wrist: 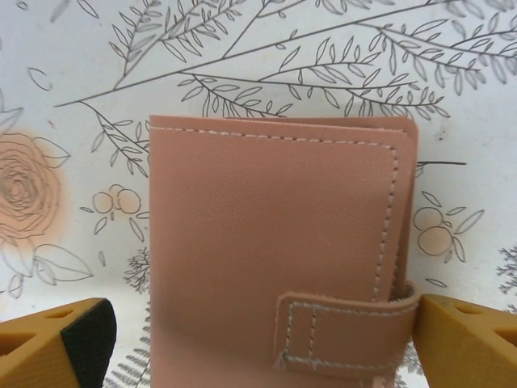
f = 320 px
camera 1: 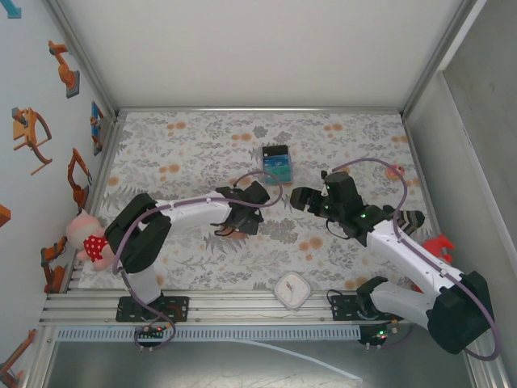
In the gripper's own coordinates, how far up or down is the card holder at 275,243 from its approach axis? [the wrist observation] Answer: 2.6 cm up
